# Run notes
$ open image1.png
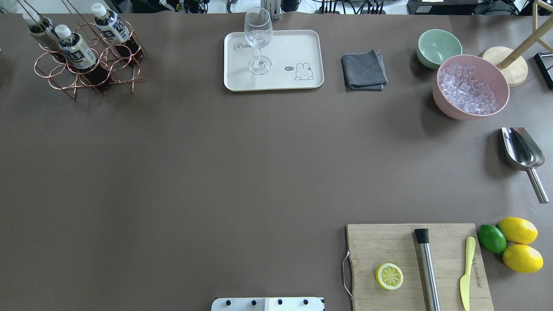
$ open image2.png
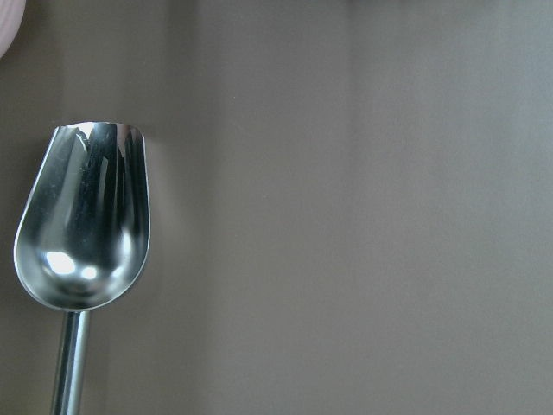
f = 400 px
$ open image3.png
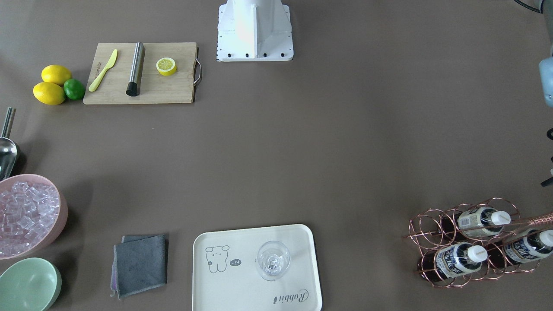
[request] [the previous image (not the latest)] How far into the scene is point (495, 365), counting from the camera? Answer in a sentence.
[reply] I'd say 0.334 meters.
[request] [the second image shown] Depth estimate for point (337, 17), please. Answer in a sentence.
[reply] The depth is 0.333 meters.
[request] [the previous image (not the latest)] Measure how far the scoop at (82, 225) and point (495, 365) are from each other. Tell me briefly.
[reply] 0.354 meters
